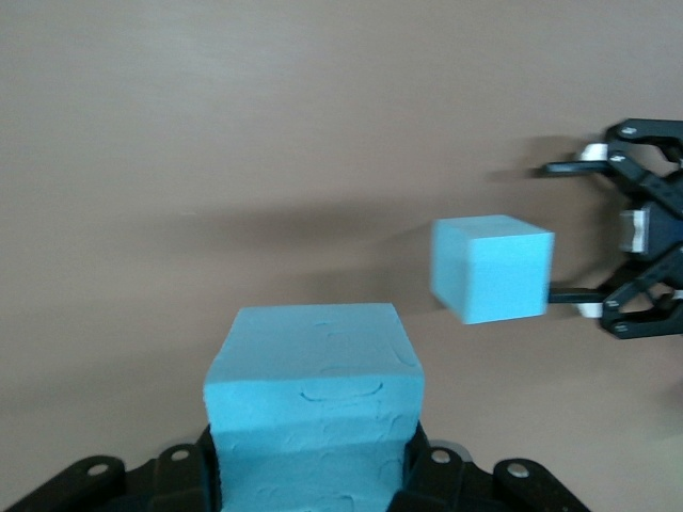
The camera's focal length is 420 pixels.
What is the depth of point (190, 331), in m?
0.306
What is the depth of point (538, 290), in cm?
26.5
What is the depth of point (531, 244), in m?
0.255
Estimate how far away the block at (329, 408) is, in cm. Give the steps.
True size ≈ 6.1 cm
Edges: (206, 408), (421, 408)
Size in the image = 421 - 206 = 215 px
Distance from the camera = focal length * true size / size in the image = 420 * 6.1 / 215 = 11.9 cm
